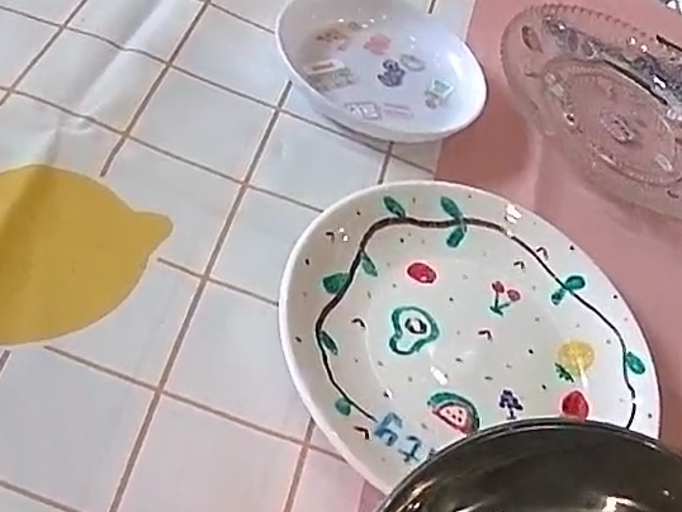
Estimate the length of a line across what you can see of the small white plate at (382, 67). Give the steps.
Actual size ≈ 9.9 cm
Opposite edges: (278, 17), (477, 116)
Size in the image = √((477 − 278)² + (116 − 17)²) = 222 px
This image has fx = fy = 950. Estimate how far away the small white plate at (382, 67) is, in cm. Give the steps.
Distance = focal length × actual size ÷ size in the image = 950 × 9.9 ÷ 222 = 42.4 cm
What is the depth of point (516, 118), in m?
0.436
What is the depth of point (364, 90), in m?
0.404
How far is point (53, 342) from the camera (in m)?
0.289
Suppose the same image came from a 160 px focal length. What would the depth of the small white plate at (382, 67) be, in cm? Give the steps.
Distance = focal length × actual size ÷ size in the image = 160 × 9.9 ÷ 222 = 7.1 cm
